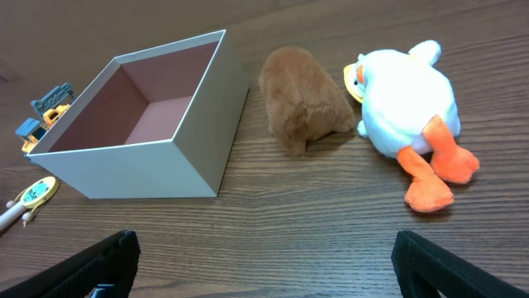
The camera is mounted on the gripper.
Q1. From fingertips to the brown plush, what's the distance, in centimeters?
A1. 17.2 cm.

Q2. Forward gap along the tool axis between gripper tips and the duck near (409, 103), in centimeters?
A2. Around 13.5 cm forward.

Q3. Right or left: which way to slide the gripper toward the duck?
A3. Right for the duck.

